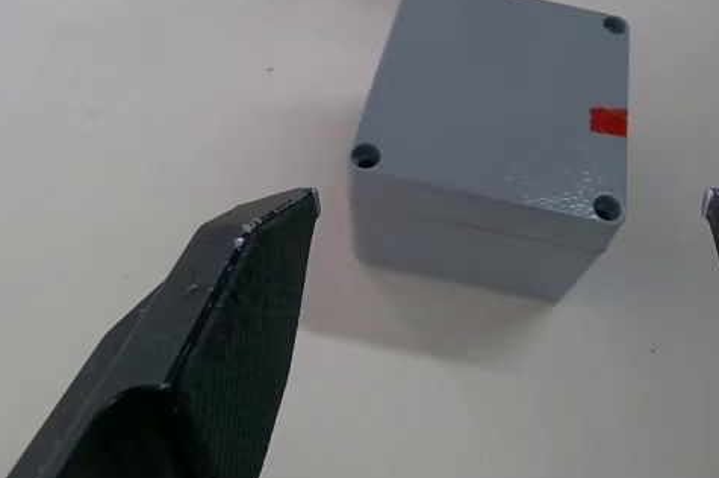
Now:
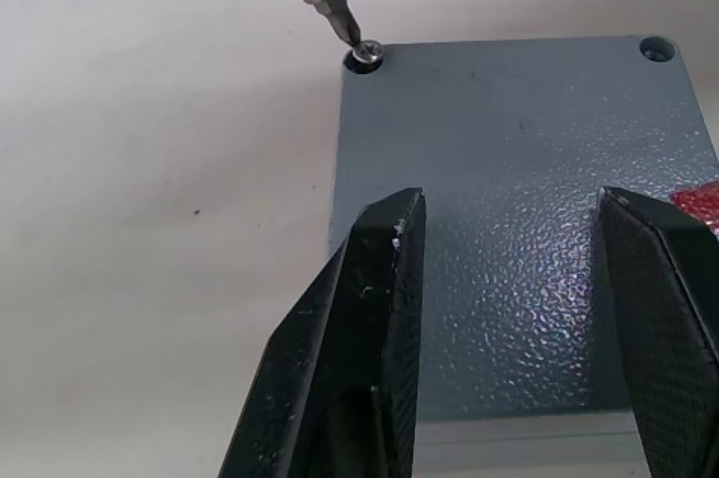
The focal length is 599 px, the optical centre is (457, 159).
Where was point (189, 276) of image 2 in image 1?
[257, 108]
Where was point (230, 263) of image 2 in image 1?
[288, 107]
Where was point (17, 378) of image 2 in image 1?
[128, 141]
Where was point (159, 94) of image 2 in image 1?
out of view
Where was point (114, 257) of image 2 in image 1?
[207, 83]
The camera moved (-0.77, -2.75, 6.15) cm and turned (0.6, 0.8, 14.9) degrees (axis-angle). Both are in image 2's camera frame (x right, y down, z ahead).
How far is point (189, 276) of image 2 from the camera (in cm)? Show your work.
In image 1: (257, 108)
Lens distortion: small
With the camera's turn undone = (257, 108) rotated by (-0.6, -0.8, -14.9) degrees = (242, 168)
Disparity in y = 168 - 276 = -108 px
Pixels from centre = 168 - 159 = 9 px
Depth = (focal length * move down - pixels from centre * move ahead) / disparity = (599 * (-2.75) - 9 * 6.15) / (-108) = (-1647.25 - 55.35) / (-108) = -1702.6 / (-108) = 15.8 cm
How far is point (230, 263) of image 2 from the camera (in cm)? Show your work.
In image 1: (288, 107)
Lens distortion: small
With the camera's turn undone = (288, 107) rotated by (-0.6, -0.8, -14.9) degrees = (272, 159)
Disparity in y = 159 - 263 = -104 px
Pixels from centre = 159 - 159 = 0 px
Depth = (focal length * move down - pixels from centre * move ahead) / disparity = (599 * (-2.75) - 0 * 6.15) / (-104) = (-1647.25 - 0) / (-104) = -1647.25 / (-104) = 15.8 cm
